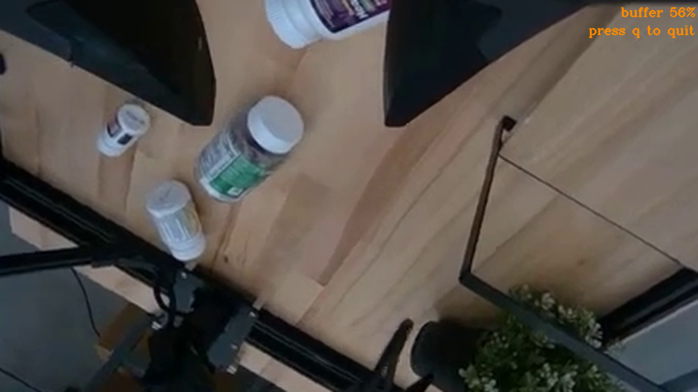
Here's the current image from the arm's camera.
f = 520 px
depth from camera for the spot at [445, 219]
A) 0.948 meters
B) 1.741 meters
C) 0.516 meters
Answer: C) 0.516 meters
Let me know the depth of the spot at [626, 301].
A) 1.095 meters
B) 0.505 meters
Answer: B) 0.505 meters
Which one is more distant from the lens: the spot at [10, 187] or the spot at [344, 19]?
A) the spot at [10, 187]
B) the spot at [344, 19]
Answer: A) the spot at [10, 187]
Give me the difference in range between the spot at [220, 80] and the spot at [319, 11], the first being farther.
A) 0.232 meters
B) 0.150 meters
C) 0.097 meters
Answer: B) 0.150 meters
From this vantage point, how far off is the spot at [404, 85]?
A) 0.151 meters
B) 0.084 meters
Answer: B) 0.084 meters
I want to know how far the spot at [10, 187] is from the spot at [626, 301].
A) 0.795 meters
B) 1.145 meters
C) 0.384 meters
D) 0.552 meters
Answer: A) 0.795 meters
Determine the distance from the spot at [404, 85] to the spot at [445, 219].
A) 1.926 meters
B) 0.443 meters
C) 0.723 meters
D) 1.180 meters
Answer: B) 0.443 meters
